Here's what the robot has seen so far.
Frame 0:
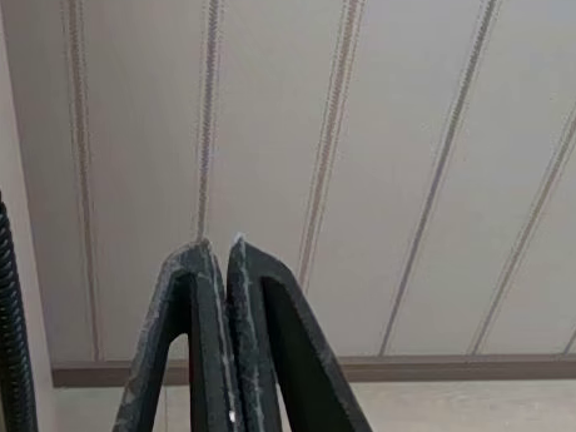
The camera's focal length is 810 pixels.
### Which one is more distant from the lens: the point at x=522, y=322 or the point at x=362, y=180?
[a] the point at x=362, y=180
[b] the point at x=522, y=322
b

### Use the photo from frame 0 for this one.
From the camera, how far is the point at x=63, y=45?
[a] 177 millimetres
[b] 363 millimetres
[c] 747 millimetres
c

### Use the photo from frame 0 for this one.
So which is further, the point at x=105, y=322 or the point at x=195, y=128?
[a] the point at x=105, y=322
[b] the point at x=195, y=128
a

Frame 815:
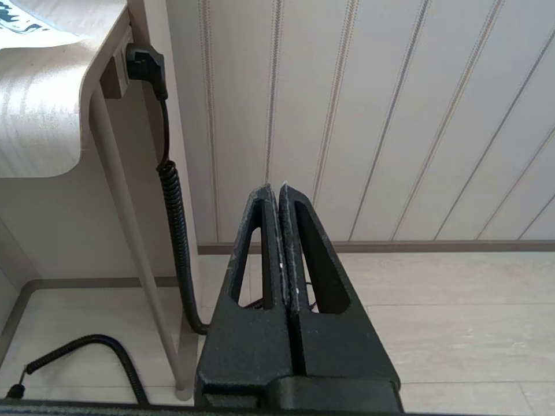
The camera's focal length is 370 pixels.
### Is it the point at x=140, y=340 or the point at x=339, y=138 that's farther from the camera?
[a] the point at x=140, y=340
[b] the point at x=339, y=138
a

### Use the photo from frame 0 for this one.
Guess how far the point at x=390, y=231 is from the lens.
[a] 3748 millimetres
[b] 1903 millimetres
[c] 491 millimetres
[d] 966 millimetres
d

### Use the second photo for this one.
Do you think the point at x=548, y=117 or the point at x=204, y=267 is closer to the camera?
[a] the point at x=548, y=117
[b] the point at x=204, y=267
a

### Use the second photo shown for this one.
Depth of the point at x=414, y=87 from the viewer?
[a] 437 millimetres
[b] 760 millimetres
b

